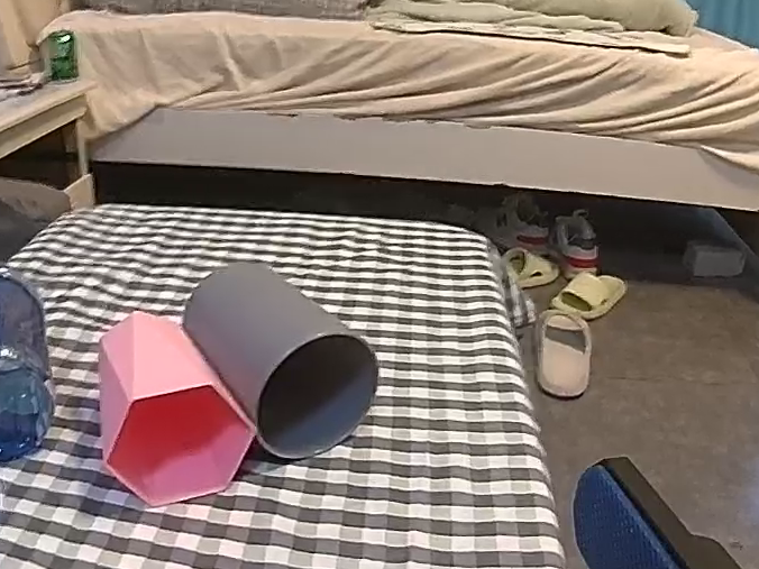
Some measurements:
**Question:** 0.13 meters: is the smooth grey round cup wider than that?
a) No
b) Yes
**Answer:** a

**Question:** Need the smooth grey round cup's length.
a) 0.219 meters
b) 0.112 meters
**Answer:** b

